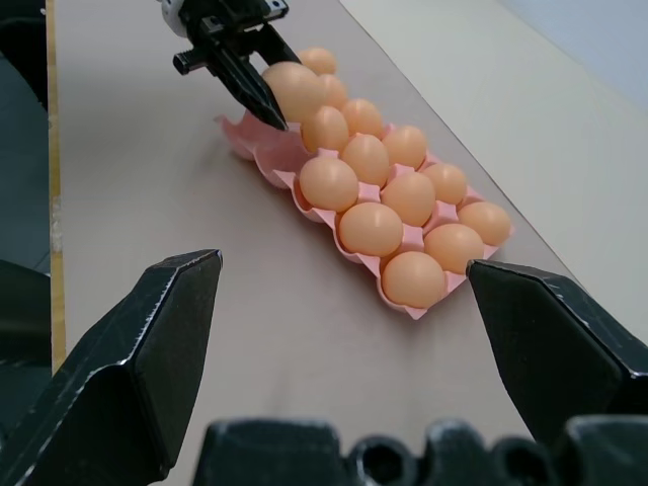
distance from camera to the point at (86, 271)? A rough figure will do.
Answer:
About 25 cm.
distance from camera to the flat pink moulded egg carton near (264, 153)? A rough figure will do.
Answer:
About 33 cm.
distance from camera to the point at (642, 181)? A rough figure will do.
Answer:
About 46 cm.
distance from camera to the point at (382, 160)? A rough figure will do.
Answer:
About 32 cm.
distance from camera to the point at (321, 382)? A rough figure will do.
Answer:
About 23 cm.
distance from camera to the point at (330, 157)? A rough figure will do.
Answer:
About 30 cm.
